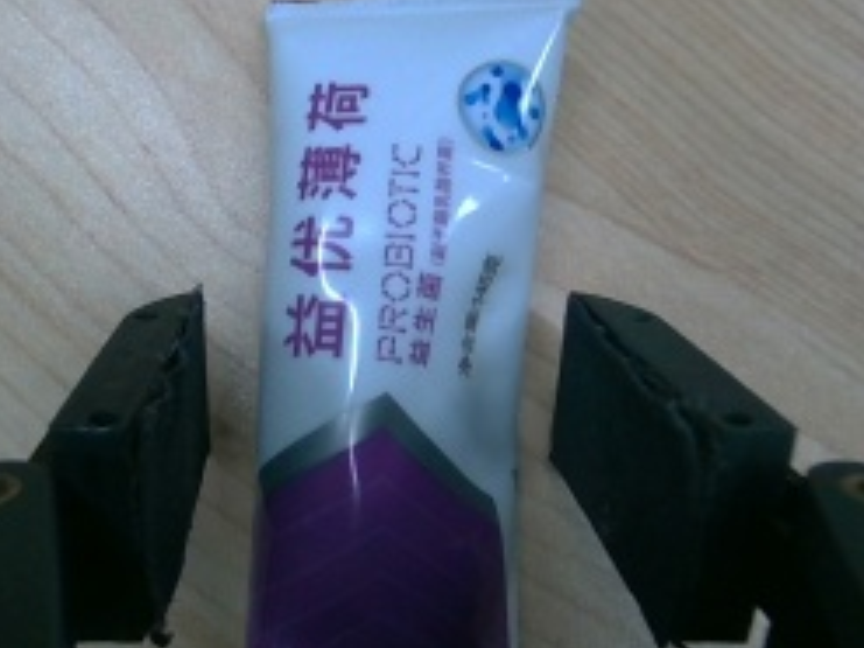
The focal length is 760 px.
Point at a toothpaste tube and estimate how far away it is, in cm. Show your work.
Pixel: (411, 71)
Edge pixels: (262, 346), (518, 355)
Size in pixels = √((518 − 262)² + (355 − 346)²) = 256 px
True size ≈ 3.3 cm
Distance = focal length × true size ÷ size in pixels = 760 × 3.3 ÷ 256 = 9.8 cm
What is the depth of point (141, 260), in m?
0.12
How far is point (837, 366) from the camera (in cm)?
11.4
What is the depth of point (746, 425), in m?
0.07
